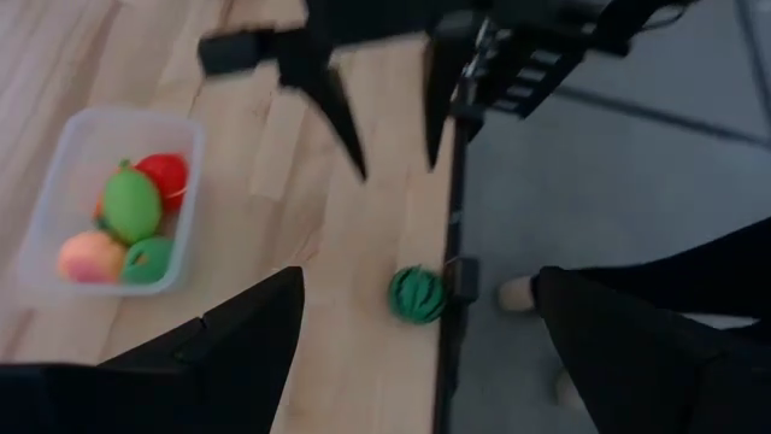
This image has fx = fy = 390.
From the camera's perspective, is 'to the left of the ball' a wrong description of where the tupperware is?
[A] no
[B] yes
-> A
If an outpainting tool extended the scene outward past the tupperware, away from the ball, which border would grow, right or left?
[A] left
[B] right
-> A
